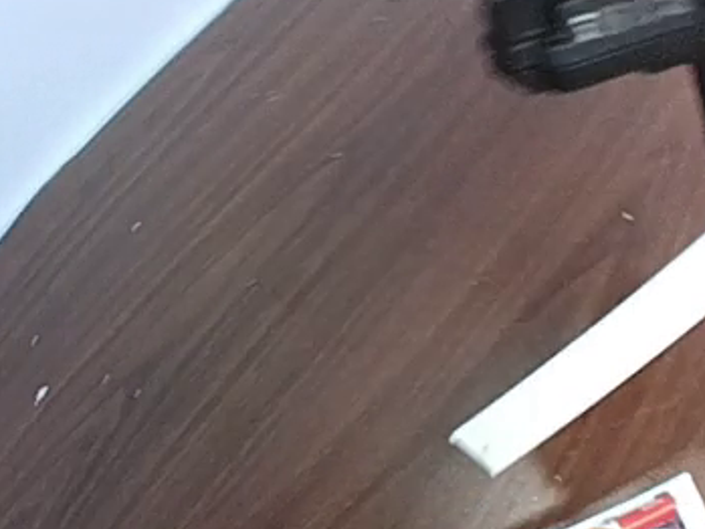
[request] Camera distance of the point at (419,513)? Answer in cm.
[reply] 30.2
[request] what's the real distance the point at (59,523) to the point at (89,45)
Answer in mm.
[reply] 406
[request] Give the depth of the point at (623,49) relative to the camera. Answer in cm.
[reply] 14.4
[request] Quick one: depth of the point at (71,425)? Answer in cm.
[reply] 39.3
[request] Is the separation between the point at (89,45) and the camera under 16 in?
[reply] No
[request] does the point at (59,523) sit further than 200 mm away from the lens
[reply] Yes
